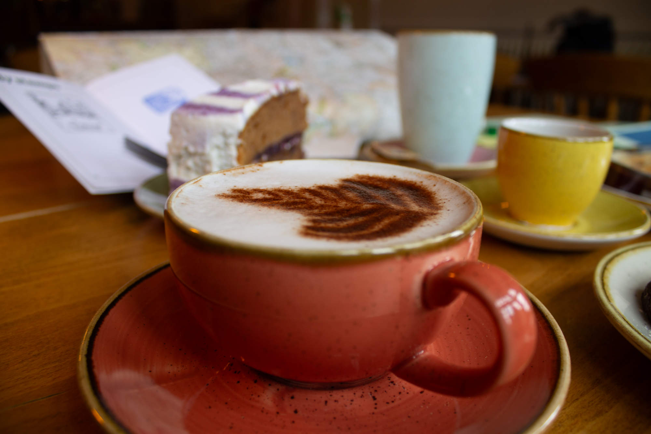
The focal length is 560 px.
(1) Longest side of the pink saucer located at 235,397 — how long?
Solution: 0.160 m
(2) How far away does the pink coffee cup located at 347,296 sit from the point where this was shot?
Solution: 0.171 m
